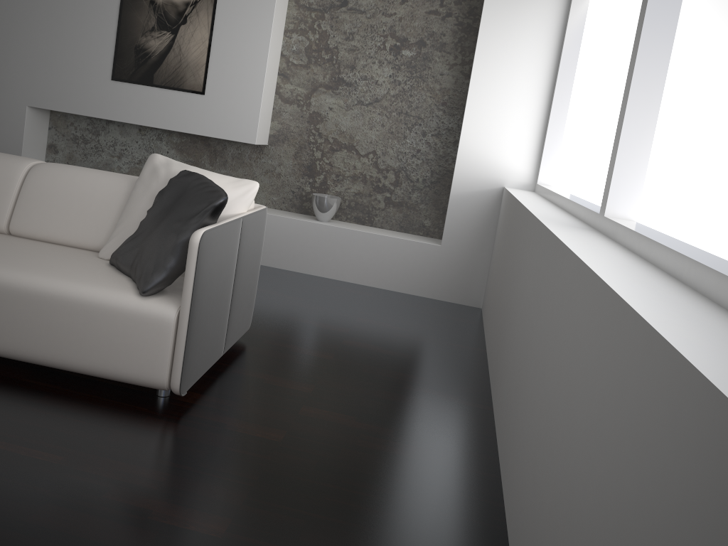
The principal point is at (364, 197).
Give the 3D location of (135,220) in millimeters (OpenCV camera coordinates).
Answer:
(-988, 96, 2707)

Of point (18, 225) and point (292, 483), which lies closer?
point (292, 483)

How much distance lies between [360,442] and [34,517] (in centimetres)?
105

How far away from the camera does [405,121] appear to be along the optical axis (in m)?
4.66

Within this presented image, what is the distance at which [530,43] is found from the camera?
421cm

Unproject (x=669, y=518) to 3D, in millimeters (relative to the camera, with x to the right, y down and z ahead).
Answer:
(372, 390, 762)

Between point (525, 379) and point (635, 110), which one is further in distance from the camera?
point (635, 110)

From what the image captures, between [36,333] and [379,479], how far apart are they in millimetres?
1322

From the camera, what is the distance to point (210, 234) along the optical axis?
2248 millimetres

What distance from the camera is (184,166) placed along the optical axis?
2.80 meters

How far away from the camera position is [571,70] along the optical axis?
4129 millimetres

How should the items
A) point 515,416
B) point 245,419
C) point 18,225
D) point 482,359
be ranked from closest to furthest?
1. point 515,416
2. point 245,419
3. point 18,225
4. point 482,359

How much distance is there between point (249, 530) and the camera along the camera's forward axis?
65.4 inches

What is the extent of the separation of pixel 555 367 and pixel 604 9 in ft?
10.6

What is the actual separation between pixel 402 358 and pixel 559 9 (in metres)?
2.55

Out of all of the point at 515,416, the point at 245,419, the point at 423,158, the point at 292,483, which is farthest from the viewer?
the point at 423,158

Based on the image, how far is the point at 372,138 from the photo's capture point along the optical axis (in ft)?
15.5

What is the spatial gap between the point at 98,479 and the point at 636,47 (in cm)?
219

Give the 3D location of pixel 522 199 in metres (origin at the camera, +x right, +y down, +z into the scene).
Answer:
(0.84, 0.01, 3.32)

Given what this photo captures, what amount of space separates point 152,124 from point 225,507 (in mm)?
3472

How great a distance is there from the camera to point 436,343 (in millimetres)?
3465

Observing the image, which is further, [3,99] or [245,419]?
[3,99]

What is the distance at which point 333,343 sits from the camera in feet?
10.5
